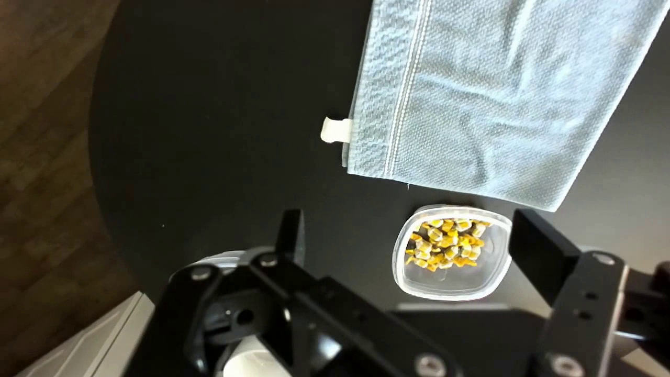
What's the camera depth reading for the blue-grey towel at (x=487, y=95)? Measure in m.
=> 0.500 m.
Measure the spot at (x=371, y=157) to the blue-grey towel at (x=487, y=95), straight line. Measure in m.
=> 0.172 m.
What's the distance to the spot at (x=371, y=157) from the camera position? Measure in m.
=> 0.550 m.
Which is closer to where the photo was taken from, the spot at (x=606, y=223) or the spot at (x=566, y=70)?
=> The spot at (x=566, y=70).
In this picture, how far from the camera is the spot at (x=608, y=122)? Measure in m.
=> 0.520 m.
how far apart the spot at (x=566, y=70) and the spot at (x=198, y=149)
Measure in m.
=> 0.507 m.
